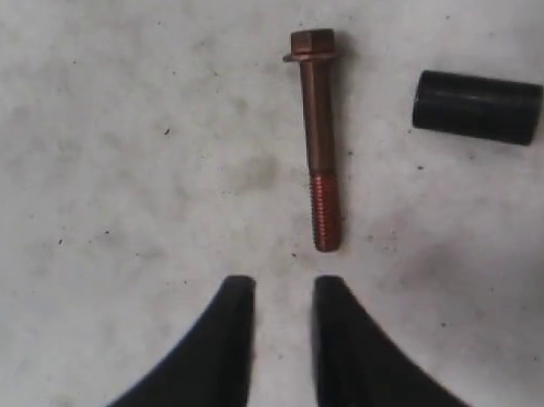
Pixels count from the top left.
* **the sleeve distance to camera (mm):** 152
* **the sleeve span across (mm):** 17
* **straight-line distance the loose bolt @ (317, 147) to the sleeve @ (478, 108) (mm):** 50
